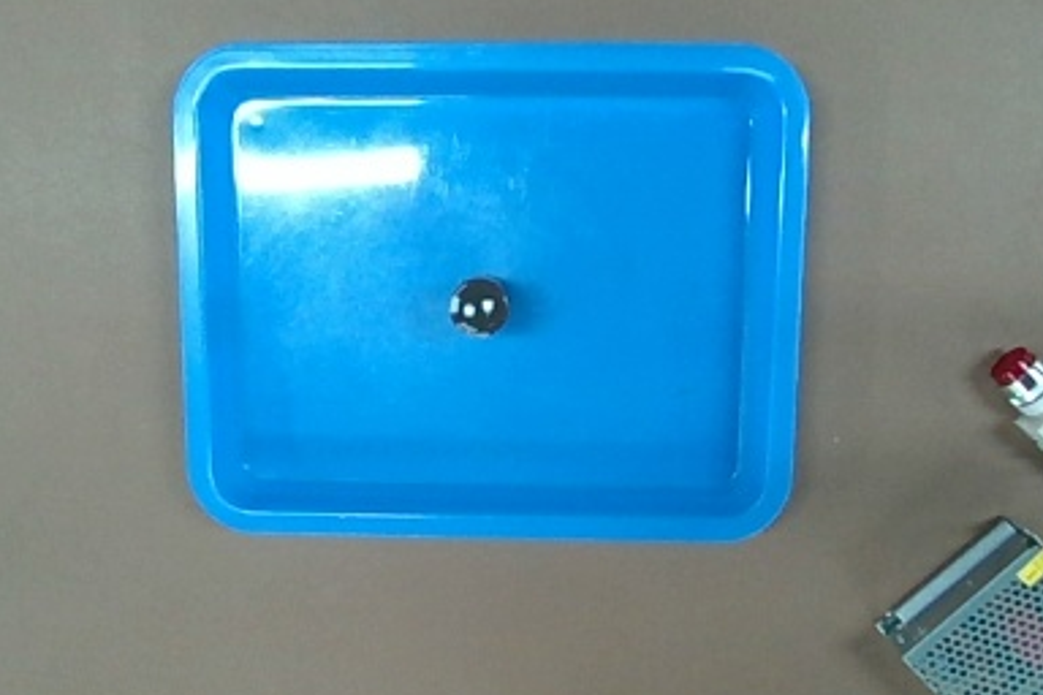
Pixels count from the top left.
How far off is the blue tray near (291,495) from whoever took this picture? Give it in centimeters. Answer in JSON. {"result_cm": 59.9}
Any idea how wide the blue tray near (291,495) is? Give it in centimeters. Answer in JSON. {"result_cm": 33.5}
